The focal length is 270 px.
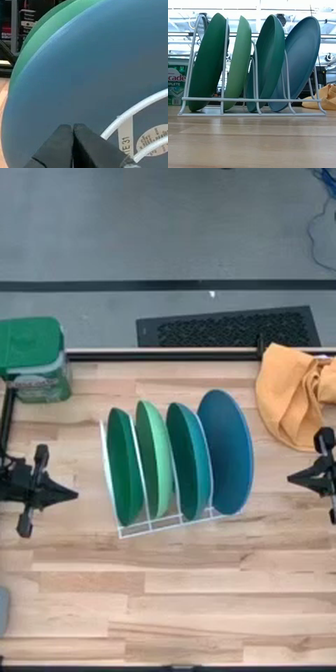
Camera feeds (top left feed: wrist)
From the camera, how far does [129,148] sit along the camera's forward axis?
177 millimetres

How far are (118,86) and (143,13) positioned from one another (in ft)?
0.147

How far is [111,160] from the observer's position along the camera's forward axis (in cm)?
7.3

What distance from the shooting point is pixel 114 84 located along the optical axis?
0.172 meters

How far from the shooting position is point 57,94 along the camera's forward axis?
0.550ft

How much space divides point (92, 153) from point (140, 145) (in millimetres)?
117

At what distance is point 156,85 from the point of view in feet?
0.590

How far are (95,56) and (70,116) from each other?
0.040 meters

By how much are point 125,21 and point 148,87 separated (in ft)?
0.148

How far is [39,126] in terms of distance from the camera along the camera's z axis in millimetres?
172

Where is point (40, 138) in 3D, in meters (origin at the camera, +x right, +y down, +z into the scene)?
(-0.028, 0.036, 0.175)

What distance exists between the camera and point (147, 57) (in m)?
0.170

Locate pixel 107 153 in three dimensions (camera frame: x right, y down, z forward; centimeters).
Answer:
(0.6, 1.9, 7.8)

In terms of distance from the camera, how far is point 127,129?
17.2 cm

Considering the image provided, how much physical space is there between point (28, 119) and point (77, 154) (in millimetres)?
90

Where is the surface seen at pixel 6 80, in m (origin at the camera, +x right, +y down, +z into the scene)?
(-0.217, -0.009, 0.738)

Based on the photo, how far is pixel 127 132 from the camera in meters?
0.173
